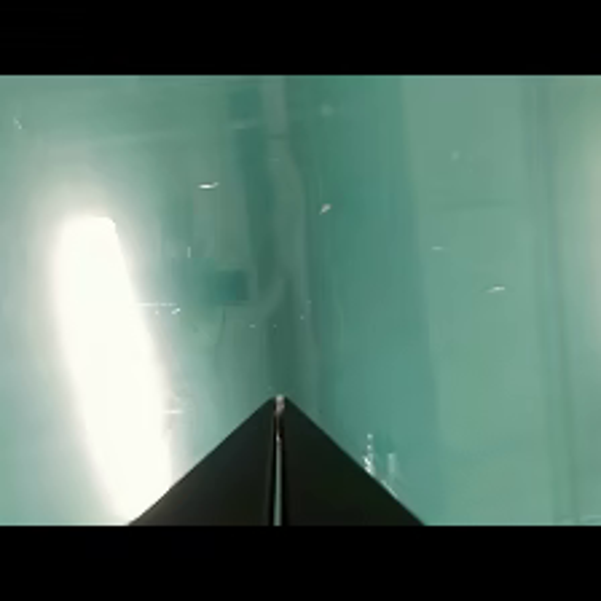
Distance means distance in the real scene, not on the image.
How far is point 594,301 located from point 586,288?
11mm

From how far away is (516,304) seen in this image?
0.435 metres

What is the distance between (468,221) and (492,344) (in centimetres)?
8.6

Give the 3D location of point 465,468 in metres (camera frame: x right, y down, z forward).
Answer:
(0.130, 0.110, 0.451)

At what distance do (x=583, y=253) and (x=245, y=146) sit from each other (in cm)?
23.7

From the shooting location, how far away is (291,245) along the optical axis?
409 millimetres

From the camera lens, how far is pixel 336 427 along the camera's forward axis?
433mm

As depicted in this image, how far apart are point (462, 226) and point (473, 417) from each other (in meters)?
0.132

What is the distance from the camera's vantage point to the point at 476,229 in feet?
1.388

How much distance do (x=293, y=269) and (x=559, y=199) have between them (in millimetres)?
183

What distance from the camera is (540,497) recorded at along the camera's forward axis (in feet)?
1.512

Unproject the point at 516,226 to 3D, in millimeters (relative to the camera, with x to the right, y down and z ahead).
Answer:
(156, -56, 426)

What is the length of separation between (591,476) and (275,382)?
24.2cm

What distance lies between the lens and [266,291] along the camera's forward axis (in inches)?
16.19

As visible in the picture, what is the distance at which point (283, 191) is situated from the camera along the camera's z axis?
406mm

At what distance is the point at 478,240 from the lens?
0.424 meters

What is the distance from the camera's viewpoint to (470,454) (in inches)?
17.73

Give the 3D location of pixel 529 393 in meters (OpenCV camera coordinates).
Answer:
(0.173, 0.057, 0.447)
